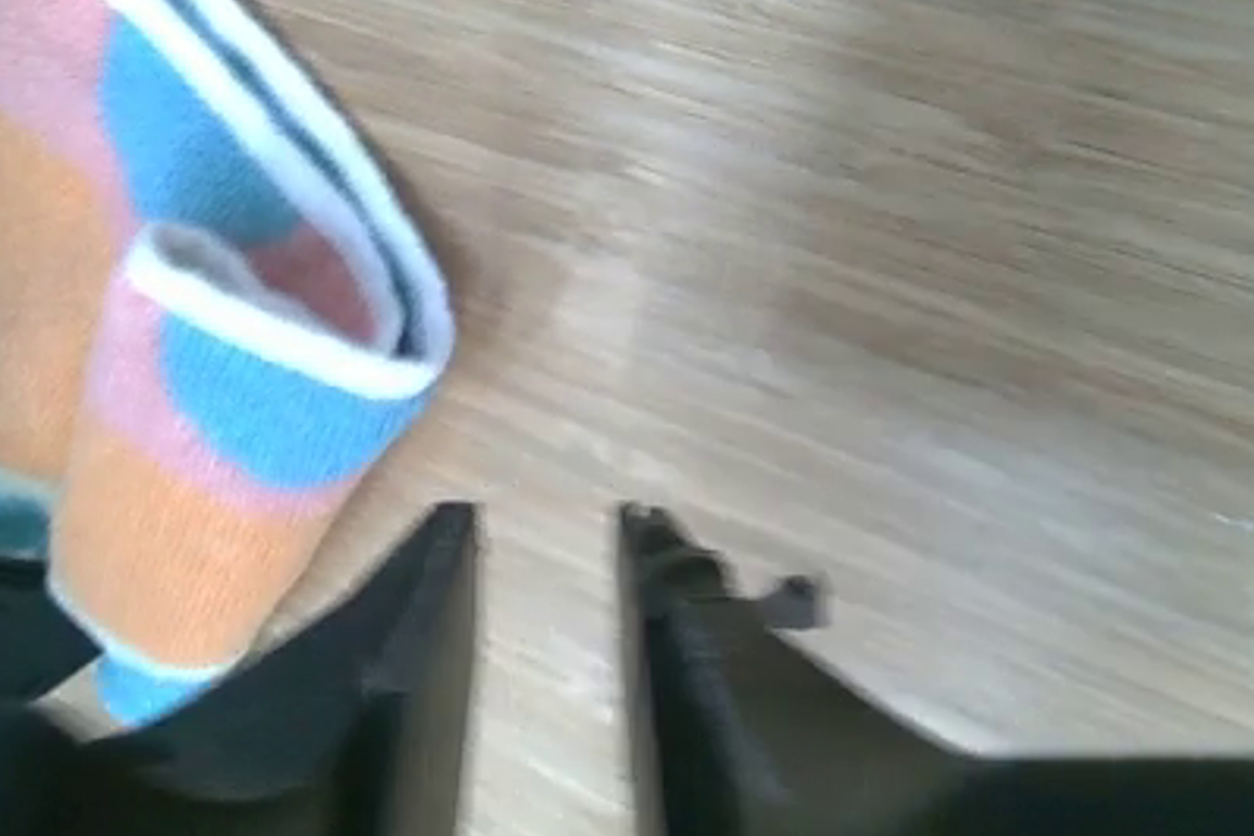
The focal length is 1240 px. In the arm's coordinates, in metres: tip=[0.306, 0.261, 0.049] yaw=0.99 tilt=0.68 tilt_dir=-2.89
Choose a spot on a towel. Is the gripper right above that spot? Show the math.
Towel: at (64, 237)
Spot straight below the gripper: (691, 408)
Offset right in the picture ~ -0.116 m
Offset up in the picture ~ 0.010 m
Picture right, in the arm's axes = (cos(yaw), sin(yaw)) = (cos(0.99), sin(0.99)) = (0.549, 0.836)
Picture up, in the arm's axes = (-sin(yaw), cos(yaw)) = (-0.836, 0.549)
Move = offset right * picture right + offset up * picture up = -0.116 * (0.549, 0.836) + 0.010 * (-0.836, 0.549) = (-0.072, -0.091) m
New position = tip + move = (0.306, 0.261) + (-0.072, -0.091) = (0.234, 0.170) m
Distance to move = sqrt((-0.072)**2 + (-0.091)**2) = 0.116 m
Lined up (within 0.02 m)? 0.116 >= 0.02, so no
